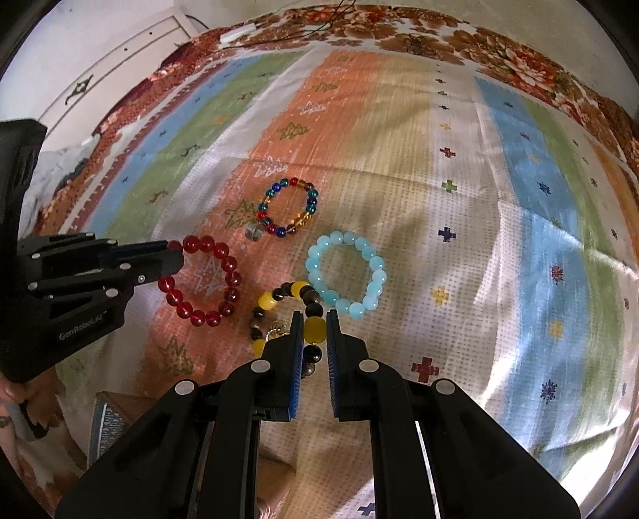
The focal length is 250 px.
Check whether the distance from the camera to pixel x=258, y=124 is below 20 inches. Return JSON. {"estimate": true}
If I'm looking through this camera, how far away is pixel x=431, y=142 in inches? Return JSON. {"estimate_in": 9.5}
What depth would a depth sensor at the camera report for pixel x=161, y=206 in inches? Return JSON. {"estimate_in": 9.9}
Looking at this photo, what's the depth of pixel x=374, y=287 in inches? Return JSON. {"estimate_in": 7.1}
